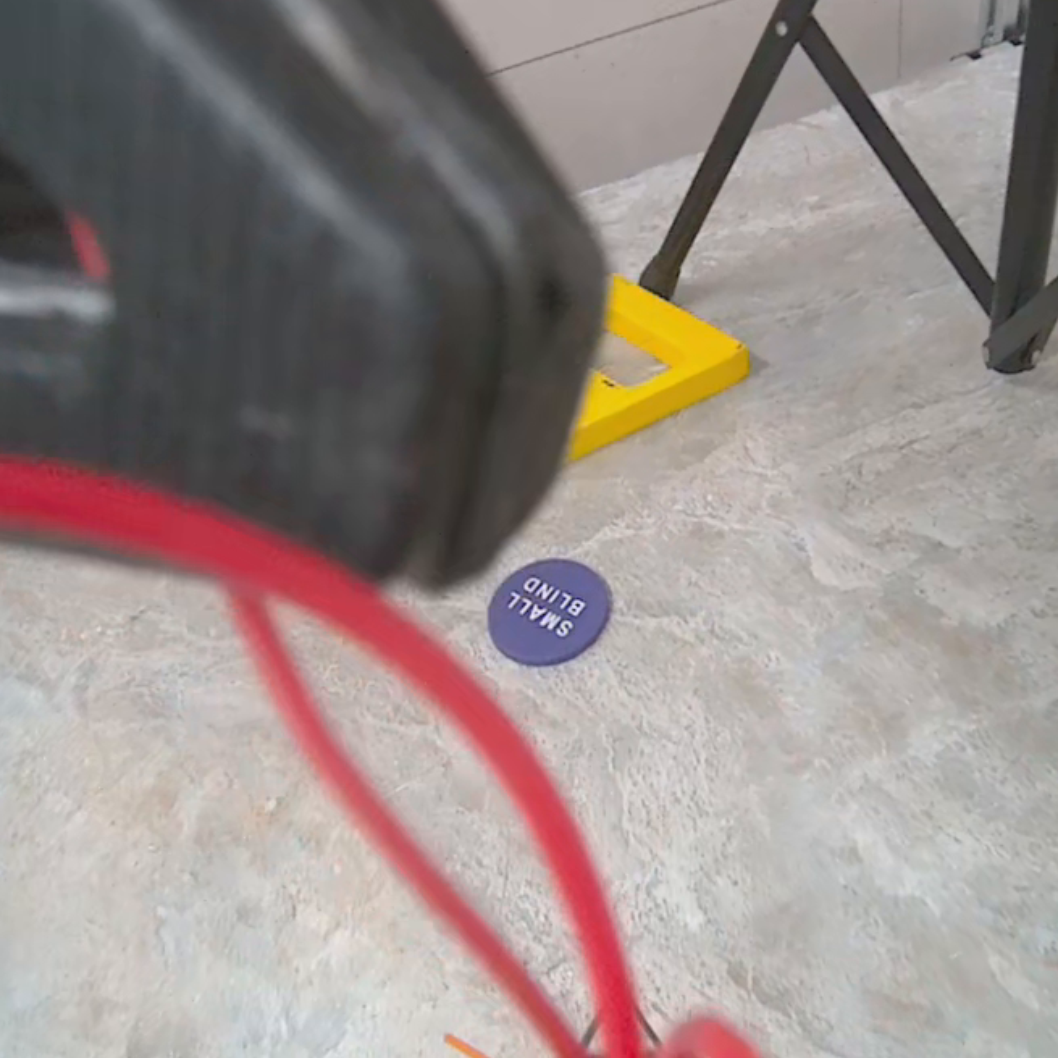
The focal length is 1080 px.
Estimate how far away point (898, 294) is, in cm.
54.3
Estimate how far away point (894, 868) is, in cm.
34.7
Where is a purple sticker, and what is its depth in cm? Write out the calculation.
Pixel: (549, 606)
Endpoints: (490, 612), (609, 612)
Apparent size = 609 - 490 = 119 px
Actual size ≈ 4.9 cm
Depth = focal length × actual size / apparent size = 1080 × 4.9 / 119 = 44.5 cm
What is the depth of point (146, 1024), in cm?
35.2
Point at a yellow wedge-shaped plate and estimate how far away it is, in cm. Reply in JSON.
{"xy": [701, 357], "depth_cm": 51.1}
